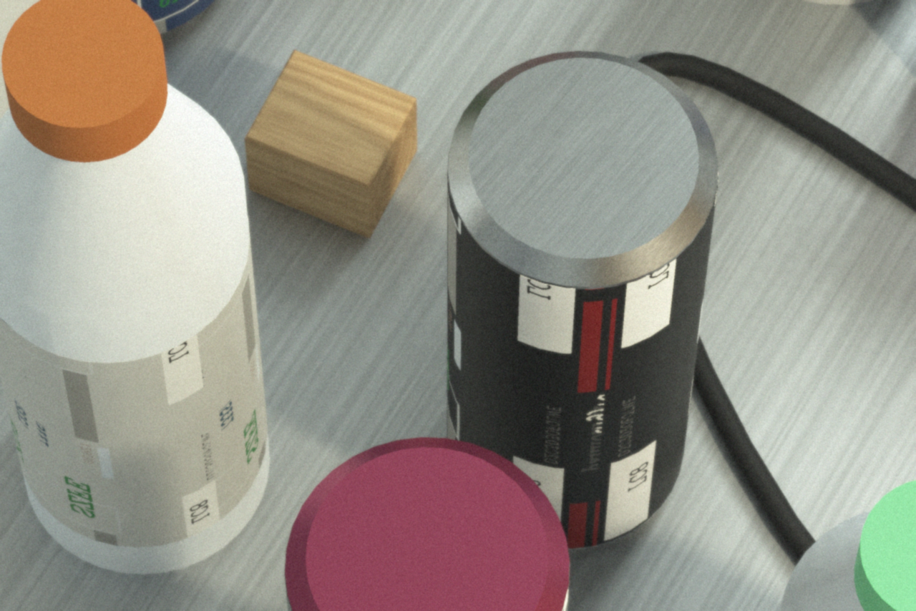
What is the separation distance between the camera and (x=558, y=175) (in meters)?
0.766

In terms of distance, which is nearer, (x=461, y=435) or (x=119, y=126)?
(x=119, y=126)

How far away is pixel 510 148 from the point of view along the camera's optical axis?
769mm

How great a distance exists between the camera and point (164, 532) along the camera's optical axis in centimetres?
85.4

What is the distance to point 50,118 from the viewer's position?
2.370 ft

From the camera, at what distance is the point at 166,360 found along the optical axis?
78.4 cm

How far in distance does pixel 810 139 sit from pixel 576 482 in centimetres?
12.8

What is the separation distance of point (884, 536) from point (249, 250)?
145 mm

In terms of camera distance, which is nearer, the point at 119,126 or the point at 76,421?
the point at 119,126

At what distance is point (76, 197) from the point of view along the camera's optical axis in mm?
744

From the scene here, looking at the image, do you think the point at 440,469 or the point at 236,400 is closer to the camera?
the point at 440,469

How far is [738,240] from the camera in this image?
2.991ft

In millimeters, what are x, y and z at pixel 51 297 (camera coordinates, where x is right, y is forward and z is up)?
(-78, 761, 2)

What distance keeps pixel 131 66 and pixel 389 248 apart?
191 mm

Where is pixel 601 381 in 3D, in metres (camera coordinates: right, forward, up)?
(0.029, 0.797, -0.015)

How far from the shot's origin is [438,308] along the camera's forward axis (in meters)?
0.903

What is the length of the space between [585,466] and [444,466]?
0.327ft
